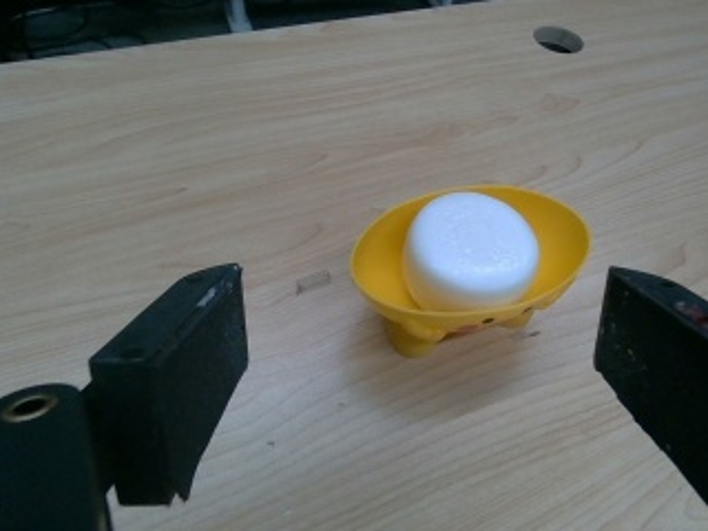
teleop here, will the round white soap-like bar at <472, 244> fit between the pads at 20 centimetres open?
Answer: Yes
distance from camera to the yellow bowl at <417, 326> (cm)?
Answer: 22.1
